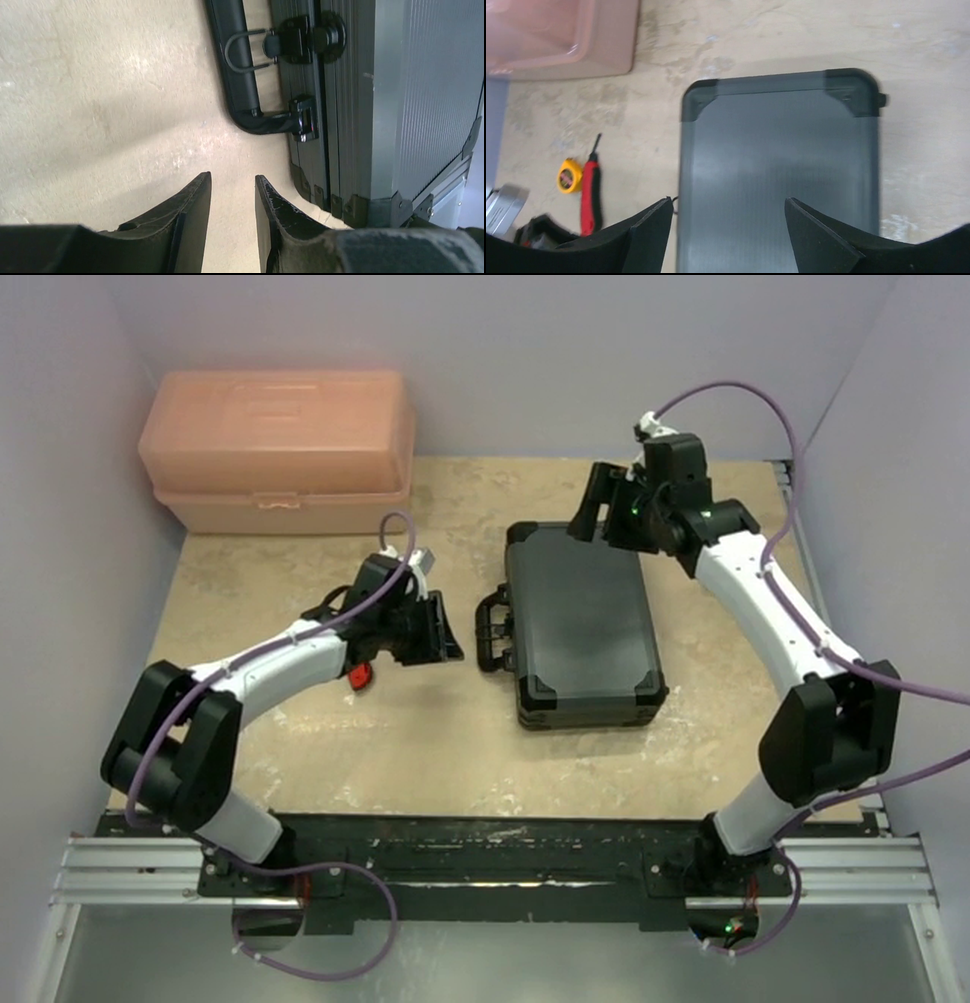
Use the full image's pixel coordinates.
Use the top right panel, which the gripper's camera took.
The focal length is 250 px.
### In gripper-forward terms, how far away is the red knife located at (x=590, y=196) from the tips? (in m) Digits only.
0.185

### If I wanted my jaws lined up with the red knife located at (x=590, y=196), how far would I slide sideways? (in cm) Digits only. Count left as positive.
+25.8

